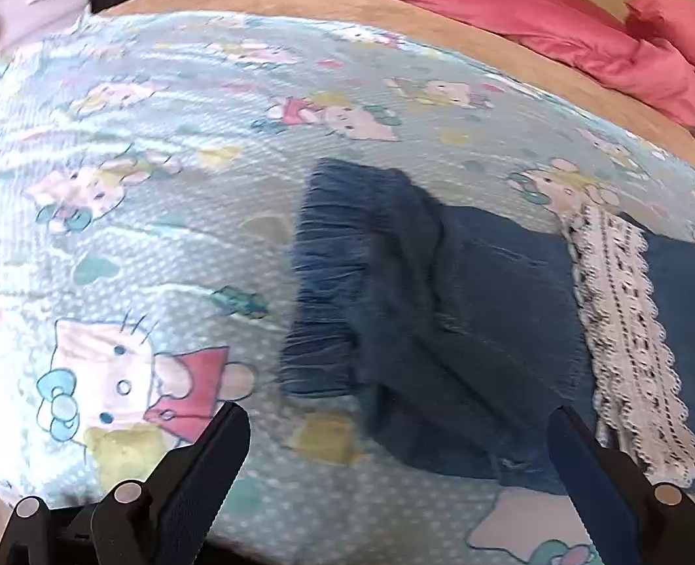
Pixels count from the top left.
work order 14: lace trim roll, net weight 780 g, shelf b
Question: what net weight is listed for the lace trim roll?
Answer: 780 g

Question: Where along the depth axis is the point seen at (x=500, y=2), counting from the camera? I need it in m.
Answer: 0.712

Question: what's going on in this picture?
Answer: a black gripper is held over a folded denim garment with white lace trim, lying on a light blue sheet printed with cartoon cats.

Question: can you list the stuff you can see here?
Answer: folded denim garment, white lace trim, cartoon-print sheet, pinkish-red fabric, black gripper fingers

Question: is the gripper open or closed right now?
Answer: open

